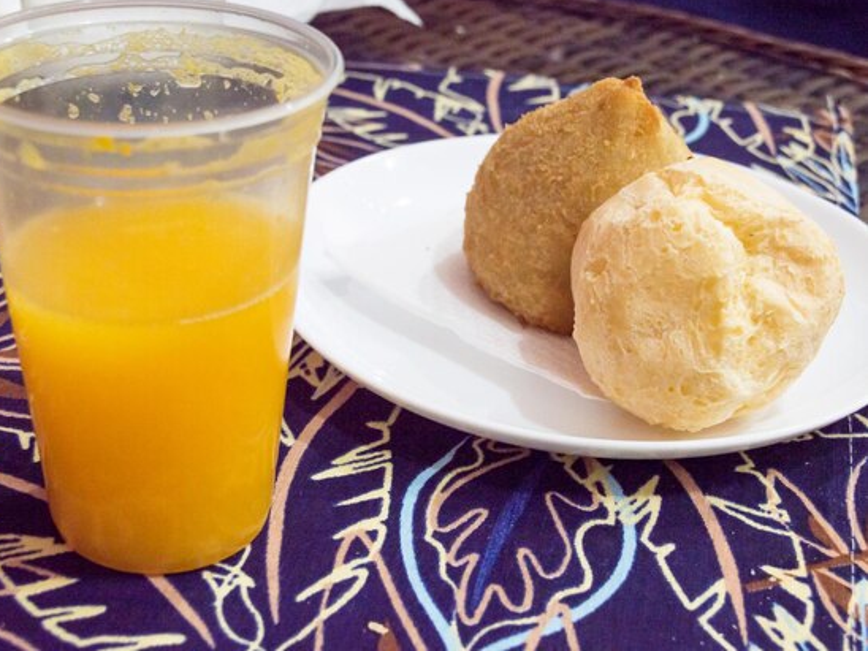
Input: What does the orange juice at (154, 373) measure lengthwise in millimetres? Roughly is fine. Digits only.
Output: 78
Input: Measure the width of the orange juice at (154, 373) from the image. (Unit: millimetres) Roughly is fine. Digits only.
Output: 56
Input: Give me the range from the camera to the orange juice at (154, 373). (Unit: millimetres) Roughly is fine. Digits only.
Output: 331
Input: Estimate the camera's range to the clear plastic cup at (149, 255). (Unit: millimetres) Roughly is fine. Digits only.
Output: 321
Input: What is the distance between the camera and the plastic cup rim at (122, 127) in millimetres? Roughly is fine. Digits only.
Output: 300
